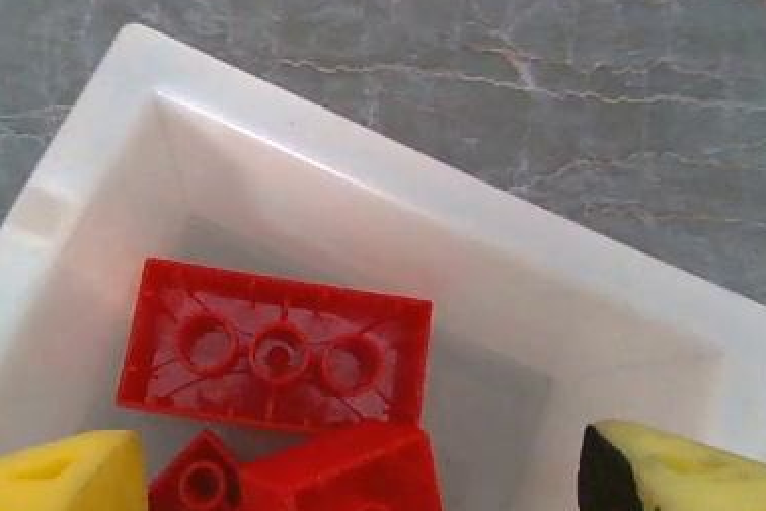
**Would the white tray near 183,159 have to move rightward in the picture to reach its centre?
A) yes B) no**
A)

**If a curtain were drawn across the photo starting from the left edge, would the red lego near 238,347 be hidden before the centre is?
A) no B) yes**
B)

